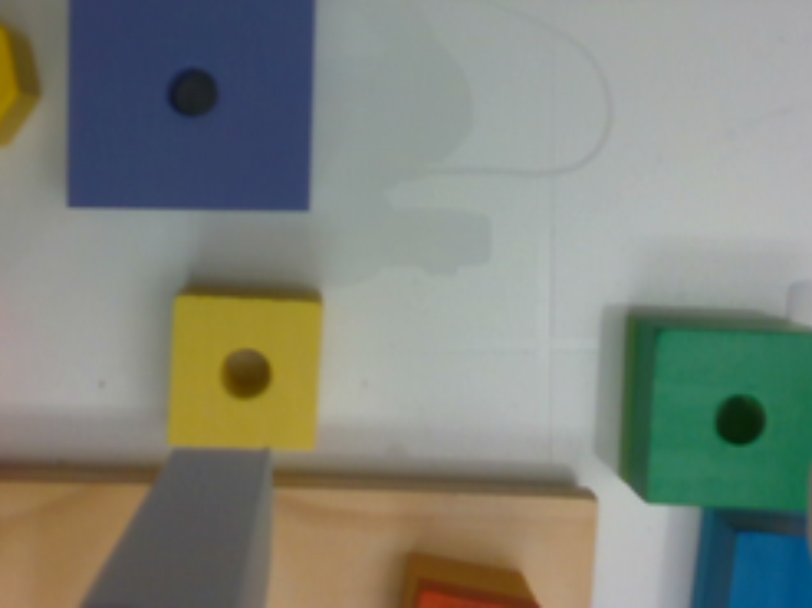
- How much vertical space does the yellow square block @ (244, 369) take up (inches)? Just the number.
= 1.2
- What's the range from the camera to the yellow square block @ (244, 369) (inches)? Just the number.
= 13.6
